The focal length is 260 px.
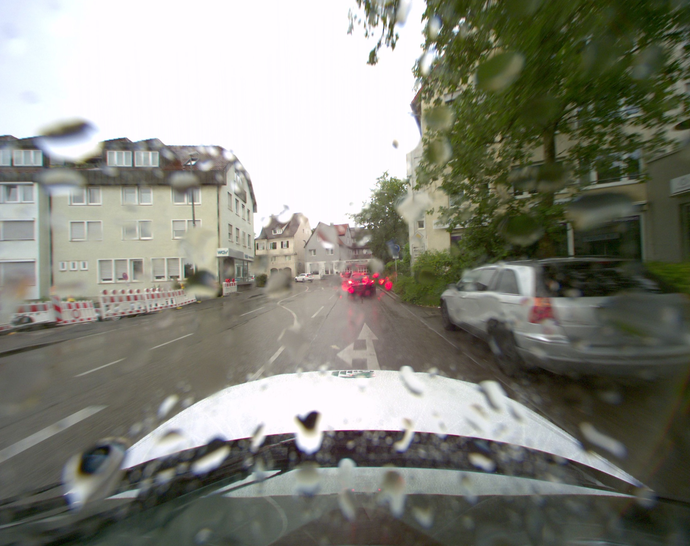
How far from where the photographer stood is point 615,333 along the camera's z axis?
116 inches

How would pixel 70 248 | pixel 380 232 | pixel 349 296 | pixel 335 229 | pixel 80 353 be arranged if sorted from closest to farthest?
pixel 80 353, pixel 349 296, pixel 70 248, pixel 380 232, pixel 335 229

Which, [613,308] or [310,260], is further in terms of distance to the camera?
[310,260]

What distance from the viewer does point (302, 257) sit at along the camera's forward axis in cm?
5852

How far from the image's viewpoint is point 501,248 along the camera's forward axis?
8.28 meters

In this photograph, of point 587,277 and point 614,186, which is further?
point 614,186

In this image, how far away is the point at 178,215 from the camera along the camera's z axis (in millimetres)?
21237

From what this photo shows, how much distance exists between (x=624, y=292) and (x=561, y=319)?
2.34 ft

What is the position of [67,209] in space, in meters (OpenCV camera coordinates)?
(-21.59, -4.86, 20.62)

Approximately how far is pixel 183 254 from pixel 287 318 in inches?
651

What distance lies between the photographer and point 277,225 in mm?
59877

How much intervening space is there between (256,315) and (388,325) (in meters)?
5.47

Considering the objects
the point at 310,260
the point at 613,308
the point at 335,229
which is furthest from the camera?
the point at 335,229

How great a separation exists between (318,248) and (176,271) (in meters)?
33.2

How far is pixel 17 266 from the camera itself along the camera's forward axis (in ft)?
65.1

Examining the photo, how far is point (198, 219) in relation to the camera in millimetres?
21317

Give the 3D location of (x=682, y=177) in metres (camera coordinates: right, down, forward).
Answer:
(11.64, -3.24, 8.80)

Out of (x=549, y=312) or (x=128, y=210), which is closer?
(x=549, y=312)

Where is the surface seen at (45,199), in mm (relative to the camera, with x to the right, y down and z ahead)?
(-22908, -5518, 20283)

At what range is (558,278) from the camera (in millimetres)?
3129

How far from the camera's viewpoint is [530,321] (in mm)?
3221

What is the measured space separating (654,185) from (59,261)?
3570 centimetres

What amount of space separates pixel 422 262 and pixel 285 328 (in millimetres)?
7551
